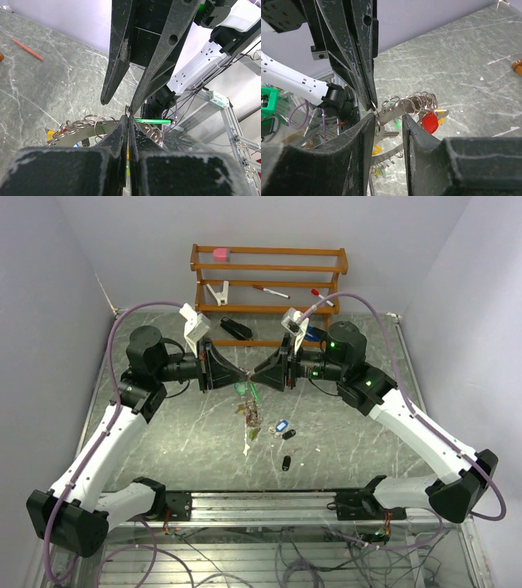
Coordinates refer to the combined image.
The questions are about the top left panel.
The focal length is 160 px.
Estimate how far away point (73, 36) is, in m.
0.79
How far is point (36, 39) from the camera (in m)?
0.66
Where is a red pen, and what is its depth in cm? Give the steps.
Location: (26, 48)
Edge pixels: (12, 39), (43, 60)
Apparent span = sqrt((43 - 12)^2 + (60 - 39)^2) = 37 px
Physical span: about 14.4 cm
Depth = focal length * physical span / apparent span = 160 * 14.4 / 37 = 62.3 cm
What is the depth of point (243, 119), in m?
1.30
